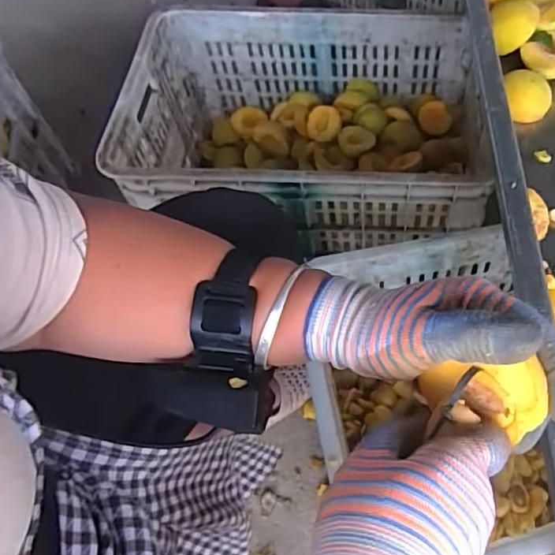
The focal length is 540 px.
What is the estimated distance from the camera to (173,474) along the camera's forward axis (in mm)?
497

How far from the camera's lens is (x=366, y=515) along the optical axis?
0.22 meters

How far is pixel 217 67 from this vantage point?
101.9 centimetres

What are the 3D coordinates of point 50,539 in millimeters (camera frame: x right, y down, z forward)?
(-134, 163, 362)

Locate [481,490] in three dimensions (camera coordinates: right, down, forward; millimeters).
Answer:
(94, 97, 229)

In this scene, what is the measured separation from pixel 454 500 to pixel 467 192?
1.824ft

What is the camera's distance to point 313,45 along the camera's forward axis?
95.0cm

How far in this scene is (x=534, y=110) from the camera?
1.725ft

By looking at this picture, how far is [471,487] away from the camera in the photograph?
0.23 m

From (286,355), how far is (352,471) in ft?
0.35

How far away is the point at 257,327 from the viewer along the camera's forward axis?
32.6 cm

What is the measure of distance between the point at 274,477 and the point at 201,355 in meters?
0.52

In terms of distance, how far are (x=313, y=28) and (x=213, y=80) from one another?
0.730ft

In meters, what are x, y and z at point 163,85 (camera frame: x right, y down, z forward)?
(-0.175, -0.319, 0.954)

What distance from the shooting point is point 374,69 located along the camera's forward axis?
96.5cm

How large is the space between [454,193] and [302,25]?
42.7cm

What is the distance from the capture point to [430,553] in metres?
0.21
